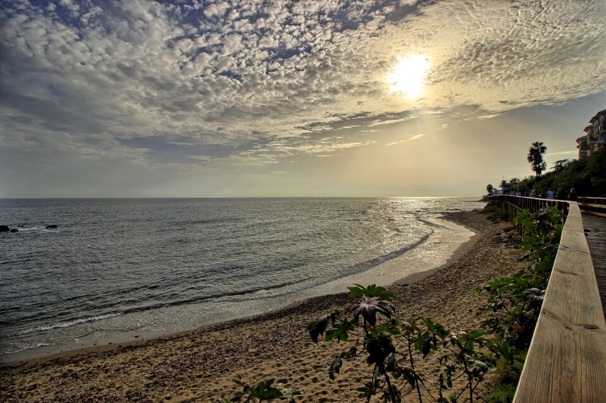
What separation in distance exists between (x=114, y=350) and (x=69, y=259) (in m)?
20.3

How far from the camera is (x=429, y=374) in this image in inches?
253

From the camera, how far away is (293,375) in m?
7.41

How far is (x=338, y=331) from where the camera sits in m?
2.29

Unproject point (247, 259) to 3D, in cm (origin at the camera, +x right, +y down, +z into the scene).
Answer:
(-415, 432, 2336)

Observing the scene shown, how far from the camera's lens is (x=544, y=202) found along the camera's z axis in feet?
55.5

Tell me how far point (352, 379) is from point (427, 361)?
1.74 metres

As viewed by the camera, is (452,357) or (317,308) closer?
(452,357)

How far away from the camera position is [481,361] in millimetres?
2742

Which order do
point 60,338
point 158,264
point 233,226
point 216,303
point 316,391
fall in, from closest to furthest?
point 316,391 < point 60,338 < point 216,303 < point 158,264 < point 233,226

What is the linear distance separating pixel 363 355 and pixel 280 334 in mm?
3315

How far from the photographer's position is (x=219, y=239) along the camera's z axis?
113 ft

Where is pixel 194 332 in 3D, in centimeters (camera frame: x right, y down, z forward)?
(-384, 463, 1108)

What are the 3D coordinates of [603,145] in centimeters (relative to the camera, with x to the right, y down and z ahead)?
(3380, -631, 3531)

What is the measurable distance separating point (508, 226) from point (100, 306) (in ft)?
114

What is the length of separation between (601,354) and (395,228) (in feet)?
145

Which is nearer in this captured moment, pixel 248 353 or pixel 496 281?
pixel 496 281

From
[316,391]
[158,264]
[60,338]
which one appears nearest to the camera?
[316,391]

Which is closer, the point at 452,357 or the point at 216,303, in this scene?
the point at 452,357

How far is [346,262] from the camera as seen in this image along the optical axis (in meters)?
21.9

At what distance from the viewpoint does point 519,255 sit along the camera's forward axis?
18344 mm

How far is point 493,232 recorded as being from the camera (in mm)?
31188

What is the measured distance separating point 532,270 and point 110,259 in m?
28.4
